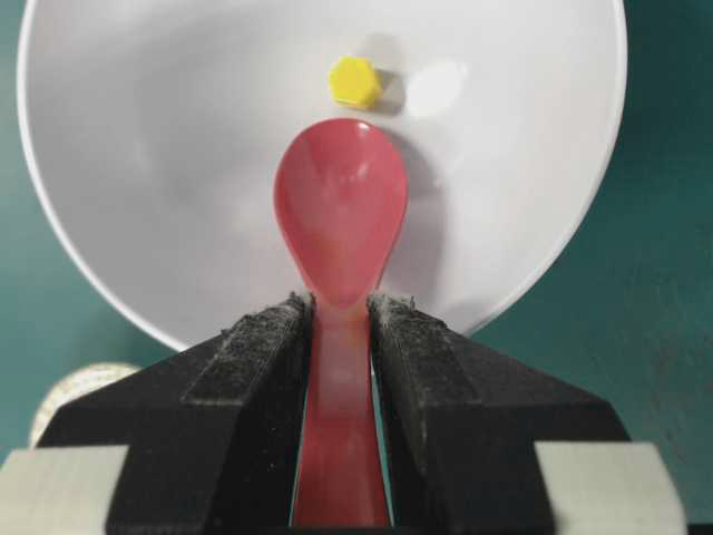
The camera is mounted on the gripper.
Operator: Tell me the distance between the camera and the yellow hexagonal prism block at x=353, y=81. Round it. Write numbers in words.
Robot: Nine inches
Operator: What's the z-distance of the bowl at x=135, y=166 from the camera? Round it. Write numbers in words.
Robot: Eight inches
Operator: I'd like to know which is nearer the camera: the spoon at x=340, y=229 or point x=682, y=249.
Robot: The spoon at x=340, y=229
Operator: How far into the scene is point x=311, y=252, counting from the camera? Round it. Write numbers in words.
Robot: Seven inches
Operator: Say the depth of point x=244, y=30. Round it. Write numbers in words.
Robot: Nine inches
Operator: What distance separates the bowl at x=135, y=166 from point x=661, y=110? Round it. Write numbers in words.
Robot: Six inches
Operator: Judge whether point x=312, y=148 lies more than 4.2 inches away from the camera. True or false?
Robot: True
